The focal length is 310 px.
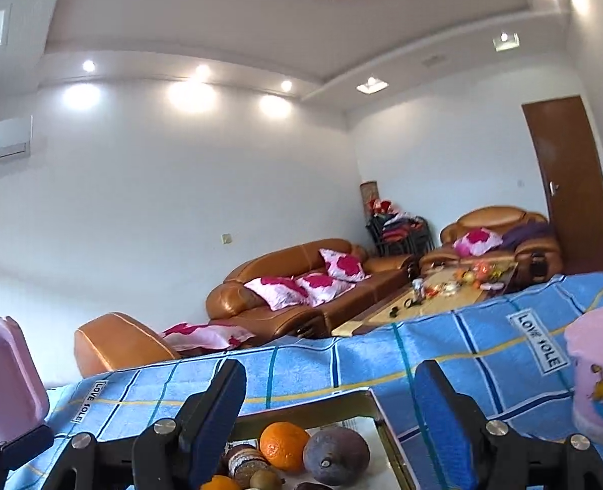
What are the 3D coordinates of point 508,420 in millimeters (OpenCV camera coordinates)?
(178, 147, 190)

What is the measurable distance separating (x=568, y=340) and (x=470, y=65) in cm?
444.9

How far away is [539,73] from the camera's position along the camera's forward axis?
8.719ft

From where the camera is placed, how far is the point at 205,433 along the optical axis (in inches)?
2.90

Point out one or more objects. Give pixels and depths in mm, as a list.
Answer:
- passion fruit [335, 455]: 172 mm
- orange [283, 445]: 210 mm

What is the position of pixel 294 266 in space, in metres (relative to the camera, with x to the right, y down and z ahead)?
(-0.063, 0.204, 2.966)

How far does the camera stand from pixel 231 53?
268.6 centimetres

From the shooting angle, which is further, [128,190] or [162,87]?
[162,87]

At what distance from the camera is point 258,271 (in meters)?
2.73

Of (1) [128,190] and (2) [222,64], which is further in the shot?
(2) [222,64]

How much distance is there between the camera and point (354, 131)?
4644mm

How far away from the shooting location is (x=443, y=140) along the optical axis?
3757 mm

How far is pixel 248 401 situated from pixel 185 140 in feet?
9.41

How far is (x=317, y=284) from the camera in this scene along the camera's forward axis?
8.544 feet

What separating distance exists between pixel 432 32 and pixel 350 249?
2816 mm

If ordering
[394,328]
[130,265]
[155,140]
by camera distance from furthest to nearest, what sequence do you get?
[155,140] → [130,265] → [394,328]

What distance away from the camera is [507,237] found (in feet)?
8.96

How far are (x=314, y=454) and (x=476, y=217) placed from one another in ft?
12.51
